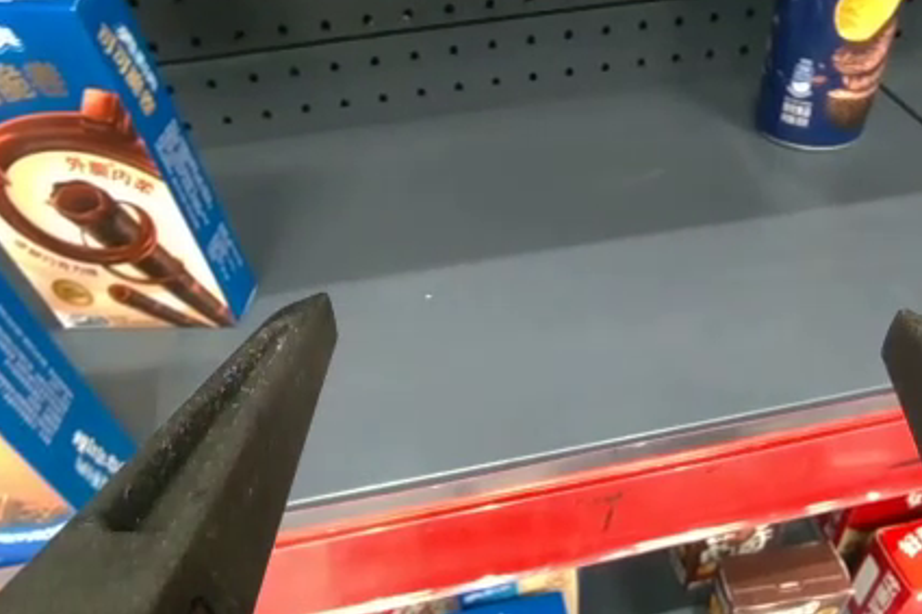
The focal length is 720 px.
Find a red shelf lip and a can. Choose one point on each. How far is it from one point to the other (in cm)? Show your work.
Red shelf lip: pixel (376, 552), depth ≈ 27.1 cm
Can: pixel (840, 1), depth ≈ 35.2 cm
Difference in the image plane ≈ 33.0 cm
Depth difference = 35.2 - 27.1 = 8.1 cm
Straight-line distance = √(difference in the image plane² + depth difference²) = √(33.0² + 8.1²) = 34.0 cm
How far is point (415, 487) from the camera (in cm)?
26.6
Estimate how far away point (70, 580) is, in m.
0.072
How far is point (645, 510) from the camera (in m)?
0.289
